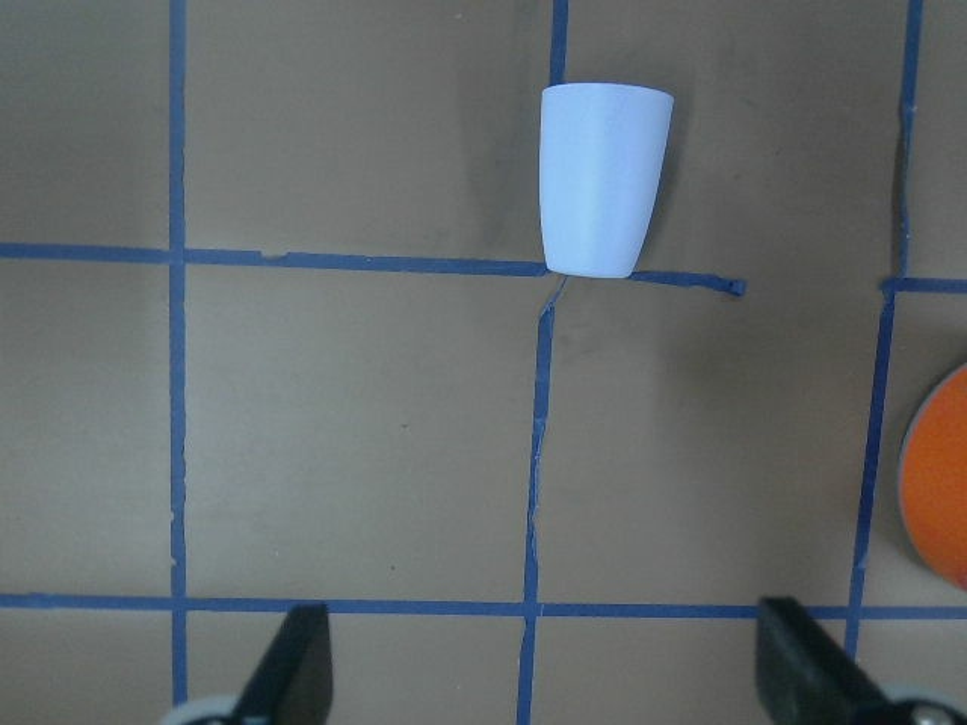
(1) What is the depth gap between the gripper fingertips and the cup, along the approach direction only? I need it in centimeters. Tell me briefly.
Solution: 24.7 cm more.
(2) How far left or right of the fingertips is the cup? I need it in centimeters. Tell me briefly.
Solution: 5.0 cm right, roughly.
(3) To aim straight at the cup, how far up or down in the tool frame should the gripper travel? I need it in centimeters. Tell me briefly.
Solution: That's 16.4 cm up, gripper frame.
